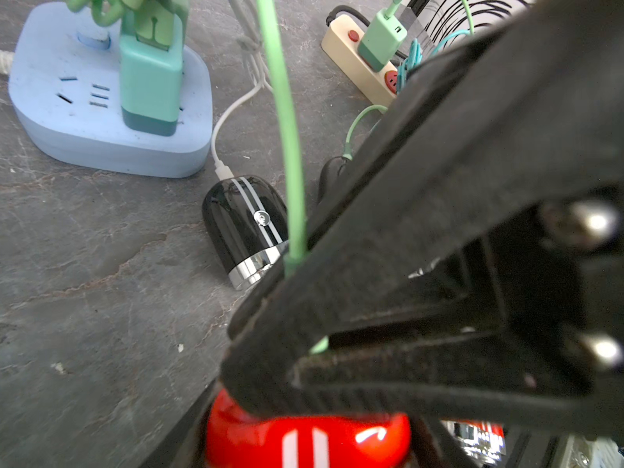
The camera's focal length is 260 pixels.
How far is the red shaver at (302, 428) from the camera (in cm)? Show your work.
Real span ~ 4.9 cm
Endpoints: (206, 428), (409, 428)
Span in the image = 409 - 206 = 203 px
Depth = focal length * real span / span in the image = 260 * 4.9 / 203 = 6.3 cm
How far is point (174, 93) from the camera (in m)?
0.14
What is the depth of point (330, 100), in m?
0.32
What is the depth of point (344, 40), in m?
0.34
